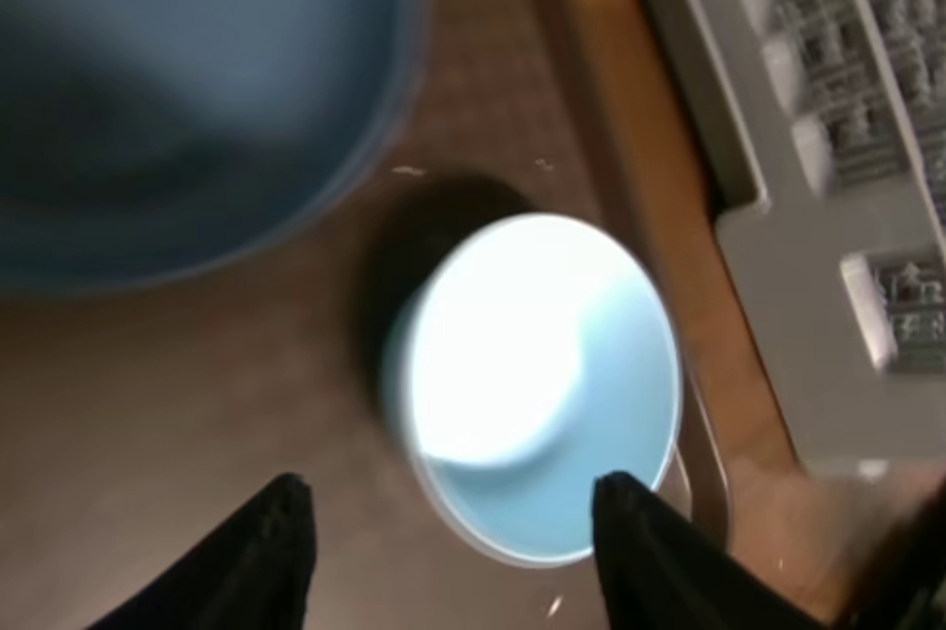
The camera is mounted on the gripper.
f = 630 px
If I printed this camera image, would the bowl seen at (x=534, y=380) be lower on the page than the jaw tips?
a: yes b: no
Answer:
b
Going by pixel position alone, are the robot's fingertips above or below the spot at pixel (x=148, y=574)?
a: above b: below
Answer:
a
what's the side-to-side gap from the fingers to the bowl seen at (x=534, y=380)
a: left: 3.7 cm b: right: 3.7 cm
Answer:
b
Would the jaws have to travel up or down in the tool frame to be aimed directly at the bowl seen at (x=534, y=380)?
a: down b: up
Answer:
a
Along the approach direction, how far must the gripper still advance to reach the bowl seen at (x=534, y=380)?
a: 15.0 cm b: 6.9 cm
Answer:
a
